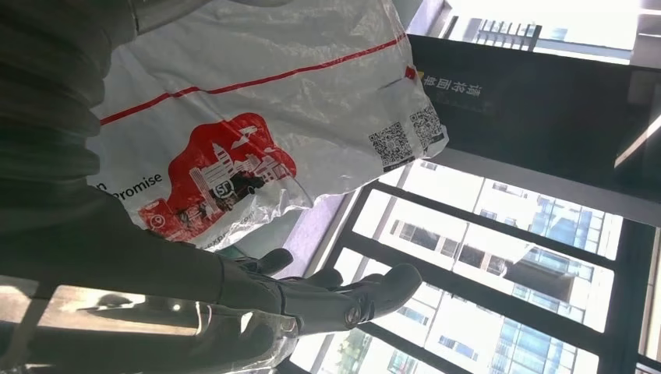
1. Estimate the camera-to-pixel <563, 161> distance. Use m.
0.27
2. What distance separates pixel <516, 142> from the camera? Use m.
0.29
